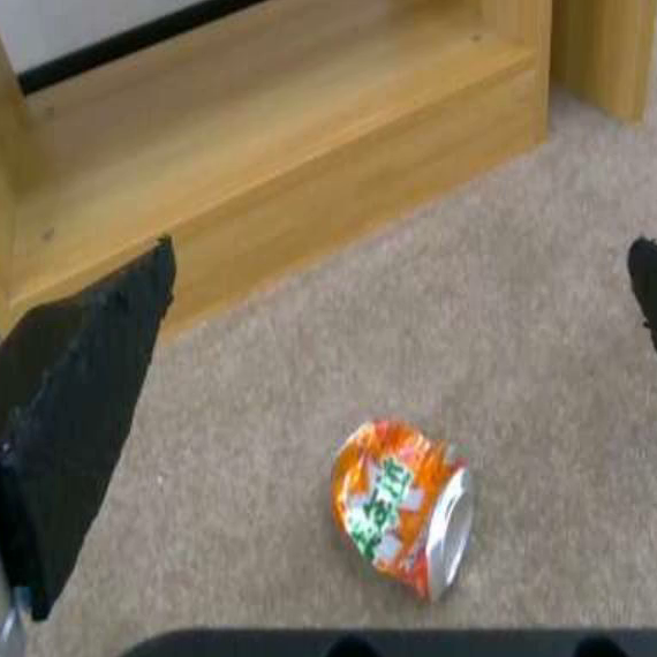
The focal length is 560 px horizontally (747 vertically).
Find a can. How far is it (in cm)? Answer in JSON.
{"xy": [402, 486], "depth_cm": 37.3}
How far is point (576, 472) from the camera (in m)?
0.39
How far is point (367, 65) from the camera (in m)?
0.64
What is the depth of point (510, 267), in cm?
53.0
